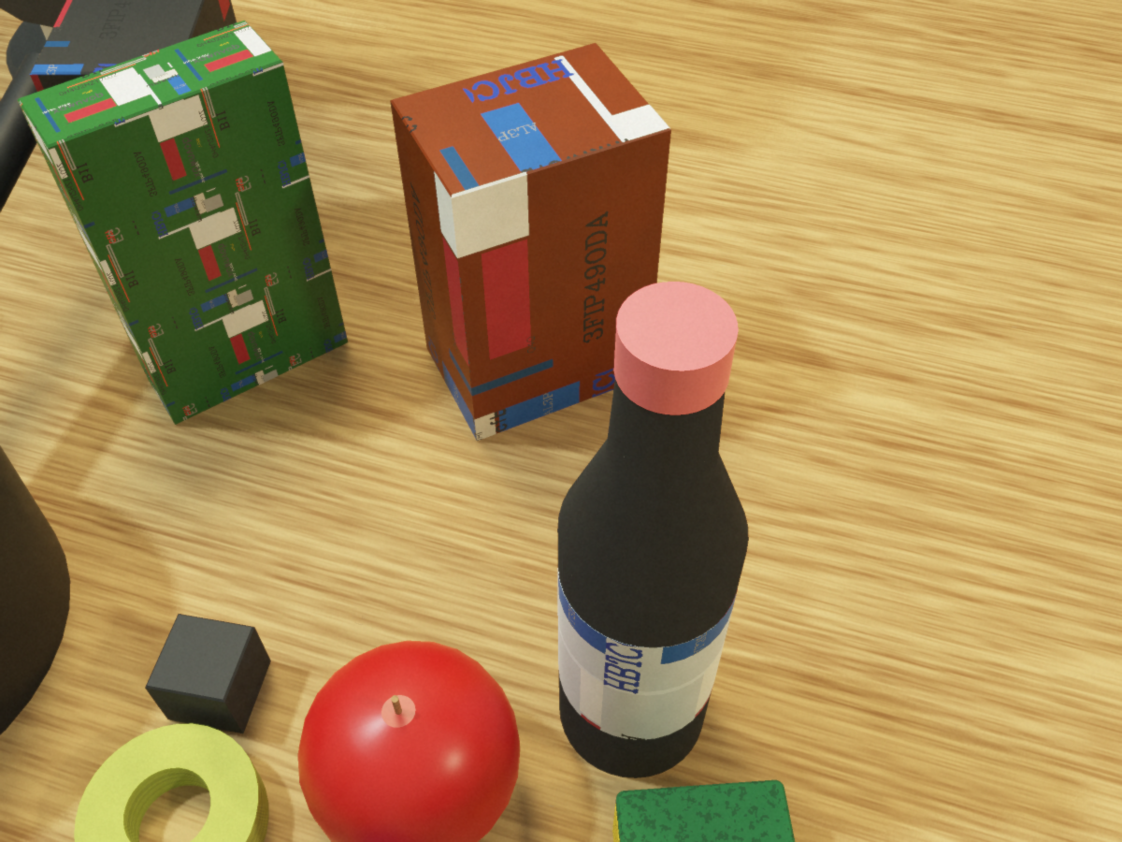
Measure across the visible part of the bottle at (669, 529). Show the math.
True size: about 5.8 cm
Edges: (557, 529), (747, 529)
Apparent size = 747 - 557 = 190 px
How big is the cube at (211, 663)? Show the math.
True size: about 4.4 cm
Edges: (189, 723), (227, 622)
Apparent size = sqrt((227 - 189)^2 + (723 - 622)^2) = 108 px
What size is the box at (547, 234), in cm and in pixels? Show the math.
True size: about 16.7 cm
Edges: (522, 63), (573, 404)
Apparent size = sqrt((573 - 522)^2 + (404 - 63)^2) = 345 px
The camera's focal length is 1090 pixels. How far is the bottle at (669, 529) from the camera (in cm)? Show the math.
Distance = focal length * true size / apparent size = 1090 * 5.8 / 190 = 33.3 cm
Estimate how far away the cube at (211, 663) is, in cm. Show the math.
Distance = focal length * true size / apparent size = 1090 * 4.4 / 108 = 44.4 cm
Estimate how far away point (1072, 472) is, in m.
0.523
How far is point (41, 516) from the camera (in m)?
0.474
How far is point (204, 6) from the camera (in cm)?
49.6
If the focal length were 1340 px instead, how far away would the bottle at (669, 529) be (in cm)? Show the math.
Distance = focal length * true size / apparent size = 1340 * 5.8 / 190 = 40.9 cm
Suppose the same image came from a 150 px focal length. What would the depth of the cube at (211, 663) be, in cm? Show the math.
Distance = focal length * true size / apparent size = 150 * 4.4 / 108 = 6.1 cm
